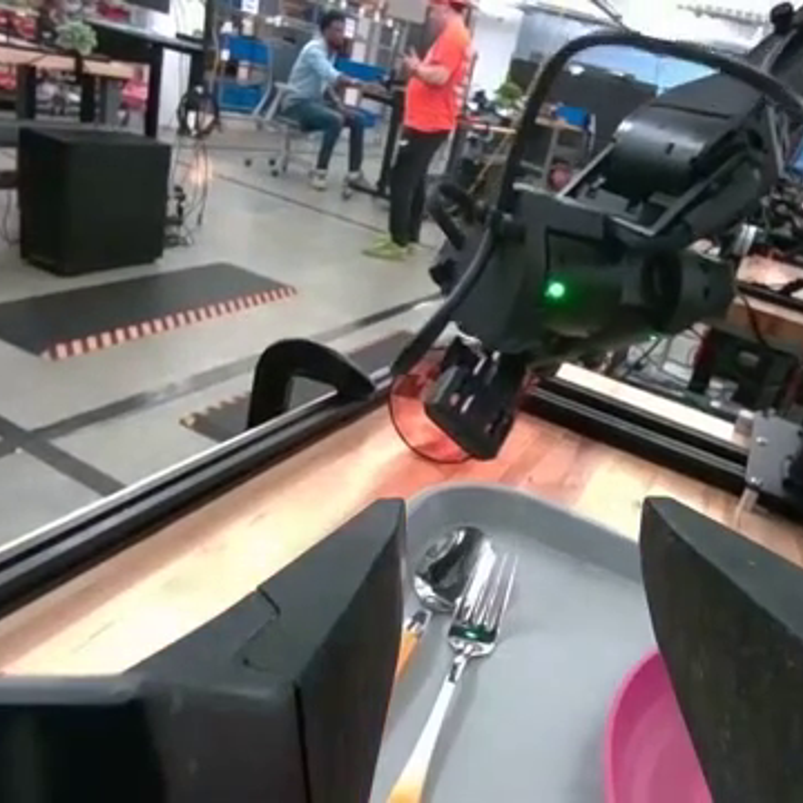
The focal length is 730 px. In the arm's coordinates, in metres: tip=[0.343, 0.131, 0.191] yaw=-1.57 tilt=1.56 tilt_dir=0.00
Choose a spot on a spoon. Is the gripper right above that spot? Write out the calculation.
Spoon: pixel (449, 558)
Spot straight below the gripper: below the image
Gap right in the image ≈ 0.020 m
Gap up in the image ≈ 0.264 m
Image right, in the arm's axes = (cos(yaw), sin(yaw)) = (cos(-1.57), sin(-1.57)) = (0.001, -1.000)
Image up, in the arm's axes = (-sin(yaw), cos(yaw)) = (1.000, 0.001)
Move = gap right · image right + gap up · image up = 0.020 · (0.001, -1.000) + 0.264 · (1.000, 0.001) = (0.264, -0.020) m
New position = tip + move = (0.343, 0.131) + (0.264, -0.020) = (0.607, 0.111) m
Length of the move = √(0.264² + (-0.020)²) = 0.265 m
Lined up (within 0.02 m)? 0.265 ≥ 0.02, so no
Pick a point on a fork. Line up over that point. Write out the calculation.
Fork: pixel (473, 627)
Spot straight below the gripper: below the image
Gap right in the image ≈ 0.036 m
Gap up in the image ≈ 0.219 m
Image right, in the arm's axes = (cos(yaw), sin(yaw)) = (cos(-1.57), sin(-1.57)) = (0.001, -1.000)
Image up, in the arm's axes = (-sin(yaw), cos(yaw)) = (1.000, 0.001)
Move = gap right · image right + gap up · image up = 0.036 · (0.001, -1.000) + 0.219 · (1.000, 0.001) = (0.219, -0.036) m
New position = tip + move = (0.343, 0.131) + (0.219, -0.036) = (0.562, 0.095) m
Length of the move = √(0.219² + (-0.036)²) = 0.222 m
Lined up to begin with (within 0.02 m)? 0.222 ≥ 0.02, so no
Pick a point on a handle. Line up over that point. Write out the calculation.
Handle: pixel (413, 768)
Spot straight below the gripper: below the image
Gap right in the image ≈ 0.012 m
Gap up in the image ≈ 0.131 m
Image right, in the arm's axes = (cos(yaw), sin(yaw)) = (cos(-1.57), sin(-1.57)) = (0.001, -1.000)
Image up, in the arm's axes = (-sin(yaw), cos(yaw)) = (1.000, 0.001)
Move = gap right · image right + gap up · image up = 0.012 · (0.001, -1.000) + 0.131 · (1.000, 0.001) = (0.131, -0.012) m
New position = tip + move = (0.343, 0.131) + (0.131, -0.012) = (0.474, 0.119) m
Length of the move = √(0.131² + (-0.012)²) = 0.132 m
Lined up to begin with (within 0.02 m)? 0.132 ≥ 0.02, so no
